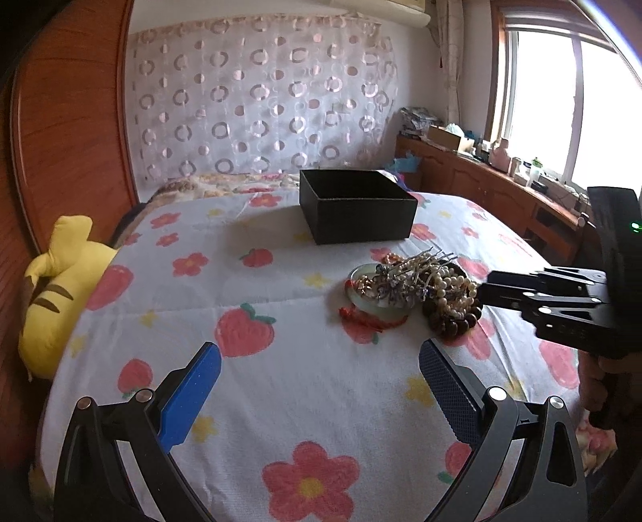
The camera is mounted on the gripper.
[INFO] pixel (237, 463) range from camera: 106mm
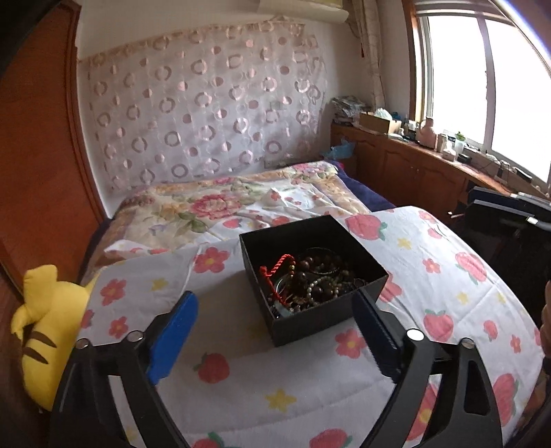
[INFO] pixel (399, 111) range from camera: 1527mm
